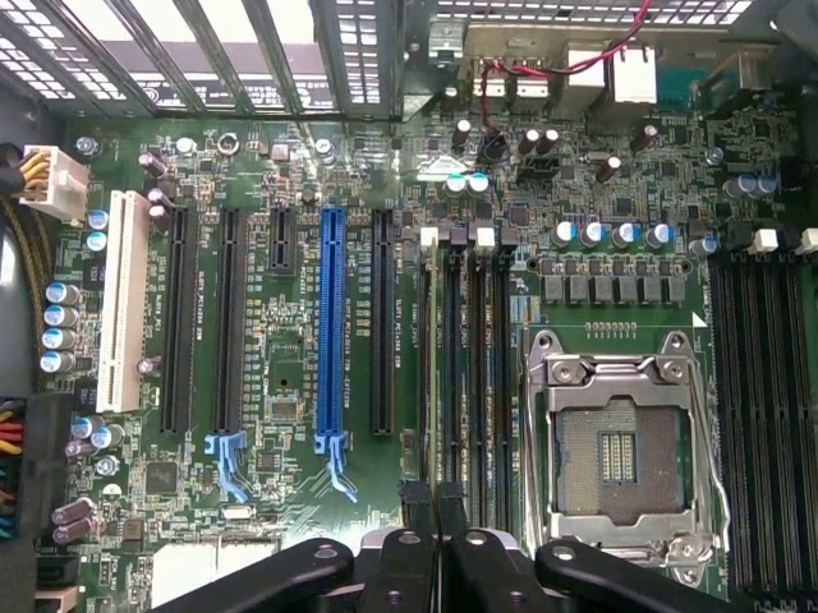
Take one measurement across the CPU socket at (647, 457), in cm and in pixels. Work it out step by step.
True size ≈ 7.9 cm
Endpoints: (525, 455), (715, 459)
Apparent size = √((715 - 525)² + (459 - 455)²) = 190 px
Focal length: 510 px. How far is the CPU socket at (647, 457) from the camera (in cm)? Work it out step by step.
Distance = focal length × true size / apparent size = 510 × 7.9 / 190 = 21.2 cm
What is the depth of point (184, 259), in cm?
20.7
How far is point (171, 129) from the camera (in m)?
0.216
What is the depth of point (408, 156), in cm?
21.8
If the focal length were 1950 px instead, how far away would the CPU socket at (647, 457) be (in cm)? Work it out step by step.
Distance = focal length × true size / apparent size = 1950 × 7.9 / 190 = 81.1 cm
